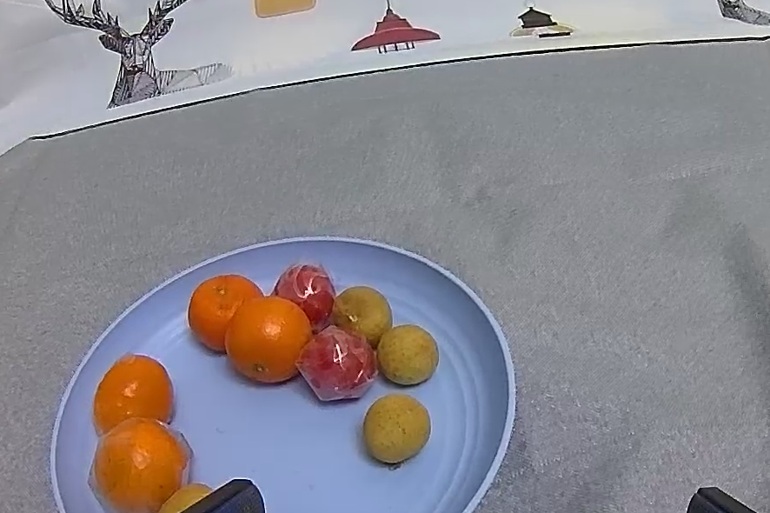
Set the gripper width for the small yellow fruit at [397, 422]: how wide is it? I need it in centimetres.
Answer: 2.6 centimetres
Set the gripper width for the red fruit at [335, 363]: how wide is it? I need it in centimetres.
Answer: 3.0 centimetres
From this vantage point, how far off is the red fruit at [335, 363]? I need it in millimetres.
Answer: 259 millimetres
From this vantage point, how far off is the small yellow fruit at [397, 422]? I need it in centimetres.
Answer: 24.2 centimetres
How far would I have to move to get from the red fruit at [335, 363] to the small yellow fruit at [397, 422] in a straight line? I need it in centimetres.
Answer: 3.9 centimetres
